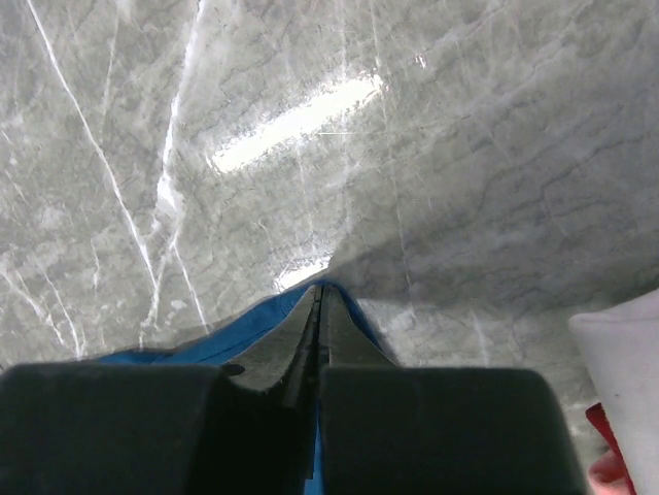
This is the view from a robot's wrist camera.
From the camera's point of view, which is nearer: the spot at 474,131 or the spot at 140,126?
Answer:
the spot at 474,131
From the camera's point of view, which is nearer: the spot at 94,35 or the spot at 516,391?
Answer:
the spot at 516,391
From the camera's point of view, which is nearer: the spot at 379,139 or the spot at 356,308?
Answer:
the spot at 379,139
